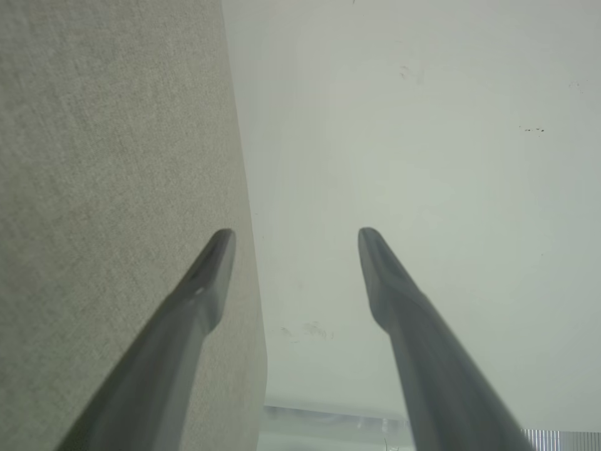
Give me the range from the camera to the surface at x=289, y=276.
Around 83.8 cm.

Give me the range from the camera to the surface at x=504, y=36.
Around 47.4 cm.

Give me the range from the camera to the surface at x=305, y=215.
Around 71.7 cm.

